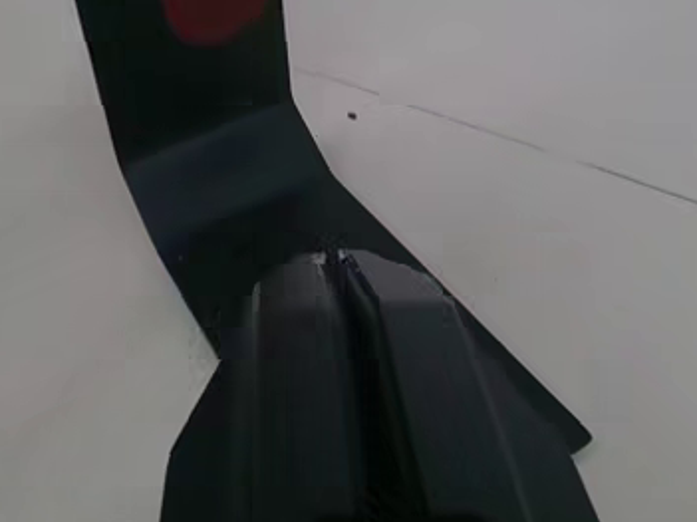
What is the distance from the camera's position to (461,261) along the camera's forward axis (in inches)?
7.53

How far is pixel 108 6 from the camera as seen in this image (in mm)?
156

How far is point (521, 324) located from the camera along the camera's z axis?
0.584 feet

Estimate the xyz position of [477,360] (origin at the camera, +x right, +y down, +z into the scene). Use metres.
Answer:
(0.012, 0.009, 0.074)

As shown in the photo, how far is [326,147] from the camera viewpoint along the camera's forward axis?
220mm

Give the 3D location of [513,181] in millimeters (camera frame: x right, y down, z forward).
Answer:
(43, -21, 209)

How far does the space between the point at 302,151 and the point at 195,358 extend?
0.204 ft

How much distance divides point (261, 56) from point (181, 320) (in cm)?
6.6

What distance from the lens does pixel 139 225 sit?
0.202 meters

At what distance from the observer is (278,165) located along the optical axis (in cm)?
19.9

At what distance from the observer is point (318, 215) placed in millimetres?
196

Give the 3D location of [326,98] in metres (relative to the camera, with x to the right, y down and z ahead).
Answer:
(-0.007, -0.050, 0.236)

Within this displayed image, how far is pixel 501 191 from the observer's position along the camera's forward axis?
0.207 m

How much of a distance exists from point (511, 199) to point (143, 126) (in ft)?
0.311

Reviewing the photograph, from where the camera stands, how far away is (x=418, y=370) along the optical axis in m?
0.070
